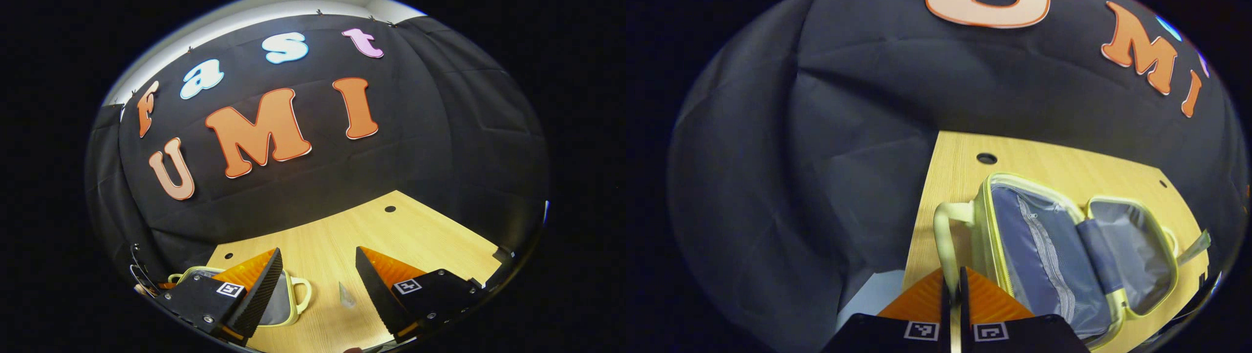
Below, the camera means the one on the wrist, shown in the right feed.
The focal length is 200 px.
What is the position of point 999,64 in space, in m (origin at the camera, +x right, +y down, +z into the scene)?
(0.149, -0.333, 0.410)

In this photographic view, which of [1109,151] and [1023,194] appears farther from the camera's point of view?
[1109,151]

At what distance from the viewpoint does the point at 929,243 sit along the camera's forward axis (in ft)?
0.98

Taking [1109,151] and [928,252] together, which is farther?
[1109,151]

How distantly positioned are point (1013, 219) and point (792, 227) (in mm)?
608

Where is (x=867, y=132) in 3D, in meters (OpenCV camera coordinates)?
(-0.220, -0.153, 0.552)

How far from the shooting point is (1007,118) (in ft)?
1.80

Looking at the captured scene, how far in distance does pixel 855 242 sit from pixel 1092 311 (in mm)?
801

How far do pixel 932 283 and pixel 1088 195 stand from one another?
52.9 centimetres

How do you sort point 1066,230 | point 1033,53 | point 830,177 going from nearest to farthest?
point 1066,230 < point 1033,53 < point 830,177

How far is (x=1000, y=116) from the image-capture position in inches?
21.55

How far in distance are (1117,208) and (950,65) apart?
588 millimetres

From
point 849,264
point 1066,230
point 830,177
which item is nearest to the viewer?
point 1066,230

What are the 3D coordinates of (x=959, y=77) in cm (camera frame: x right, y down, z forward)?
(4.9, -30.0, 45.6)

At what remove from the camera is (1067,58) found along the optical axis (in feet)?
1.13

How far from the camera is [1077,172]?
1.650 ft

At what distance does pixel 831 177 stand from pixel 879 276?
69.9cm

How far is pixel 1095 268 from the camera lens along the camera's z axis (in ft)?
0.66

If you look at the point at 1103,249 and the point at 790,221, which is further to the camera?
the point at 790,221

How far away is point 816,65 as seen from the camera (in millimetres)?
382

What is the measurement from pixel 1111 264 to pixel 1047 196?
19.1 centimetres

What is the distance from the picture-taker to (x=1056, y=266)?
22.2 cm

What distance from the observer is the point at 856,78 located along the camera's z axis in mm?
442
